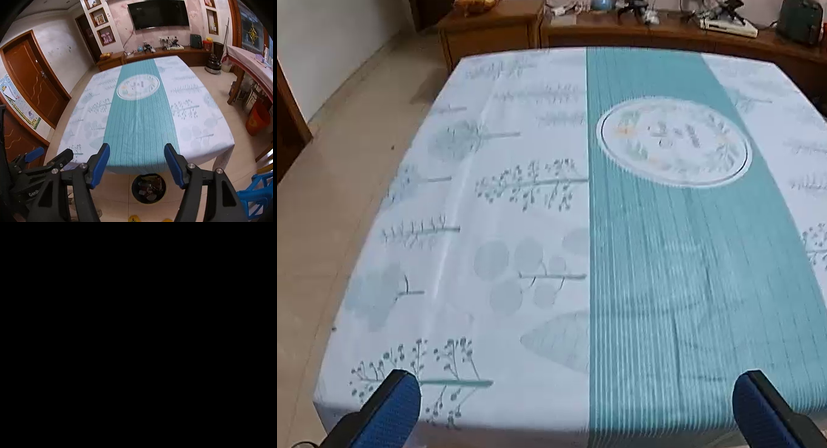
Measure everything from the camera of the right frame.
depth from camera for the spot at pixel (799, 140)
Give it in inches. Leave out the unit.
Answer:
18.1
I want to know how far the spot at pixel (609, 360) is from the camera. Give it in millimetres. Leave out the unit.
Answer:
272
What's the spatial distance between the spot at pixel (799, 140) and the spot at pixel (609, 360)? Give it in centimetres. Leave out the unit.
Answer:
44.5
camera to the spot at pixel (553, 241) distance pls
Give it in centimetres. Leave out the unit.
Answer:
35.9
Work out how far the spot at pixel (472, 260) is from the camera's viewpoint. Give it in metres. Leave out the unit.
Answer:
0.350
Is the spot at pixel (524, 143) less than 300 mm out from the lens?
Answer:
no
